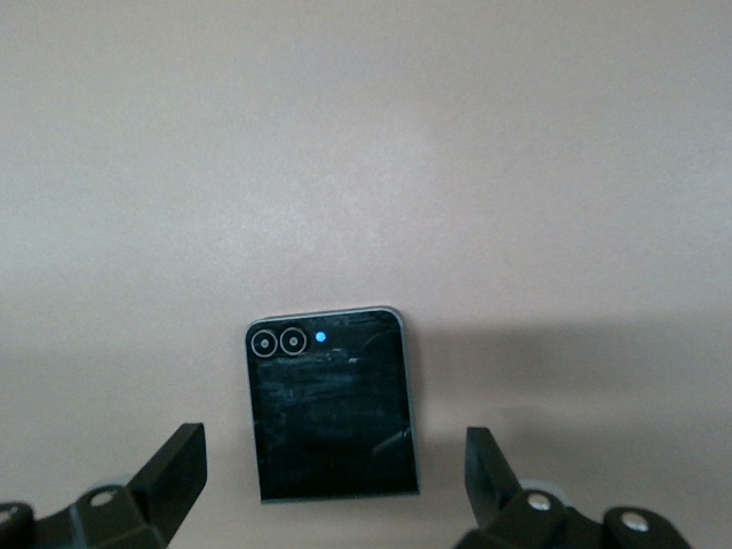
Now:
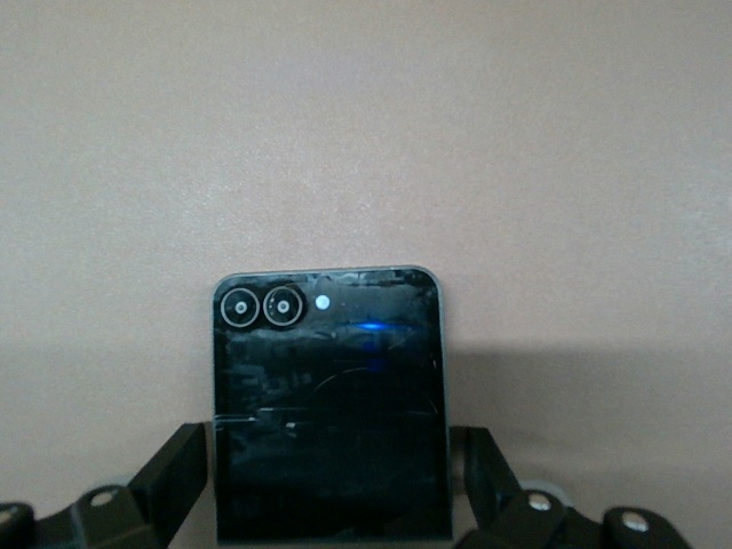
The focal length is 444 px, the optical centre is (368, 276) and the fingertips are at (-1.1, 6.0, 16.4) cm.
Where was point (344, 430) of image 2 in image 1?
[341, 424]
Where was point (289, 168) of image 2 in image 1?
[291, 236]
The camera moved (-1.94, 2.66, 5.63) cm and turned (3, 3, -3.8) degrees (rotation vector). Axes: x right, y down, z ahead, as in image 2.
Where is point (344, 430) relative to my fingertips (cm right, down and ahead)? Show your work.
Match in image 1: (341, 424)
Lens distortion: small
Without the rotation = (341, 424) rotated by (-3, -3, 3.8) degrees = (306, 448)
Parallax in x = 306 - 344 = -38 px
Pixels from centre = 306 - 368 = -62 px
Depth = (focal length * move right - pixels from centre * move ahead) / parallax = (444 * (-1.94) - (-62) * 5.63) / (-38) = (-861.36 - (-349.06)) / (-38) = -512.3 / (-38) = 13.5 cm
Right of the camera = (x - centre x) * depth / focal length = (344 - 368) * 13.5 / 444 = -0.7 cm
Down from the camera = (y - centre y) * depth / focal length = (430 - 276) * 13.5 / 444 = 4.7 cm
Offset = (right, down, depth) - fingertips = (-0.7, 4.7, 13.5) - (-1.1, 6.0, 16.4) = (0.4, -1.3, -2.9) cm
If I closed now, would that point be between the fingertips? maybe
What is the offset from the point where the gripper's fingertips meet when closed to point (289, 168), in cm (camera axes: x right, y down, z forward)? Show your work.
Match in image 1: (291, 236)
Lens distortion: small
Without the rotation = (291, 236) rotated by (-3, -3, 3.8) degrees = (269, 253)
Parallax in y = 253 - 168 = 85 px
Pixels from centre = 253 - 276 = -23 px
Depth = (focal length * move down - pixels from centre * move ahead) / parallax = (444 * 2.66 - (-23) * 5.63) / 85 = (1181.04 - (-129.49)) / 85 = 1310.53 / 85 = 15.4 cm
Right of the camera = (x - centre x) * depth / focal length = (289 - 368) * 15.4 / 444 = -2.7 cm
Down from the camera = (y - centre y) * depth / focal length = (168 - 276) * 15.4 / 444 = -3.7 cm
Offset = (right, down, depth) - fingertips = (-2.7, -3.7, 15.4) - (-1.1, 6.0, 16.4) = (-1.6, -9.7, -1.0) cm
If I closed now, would that point be between the fingertips? no
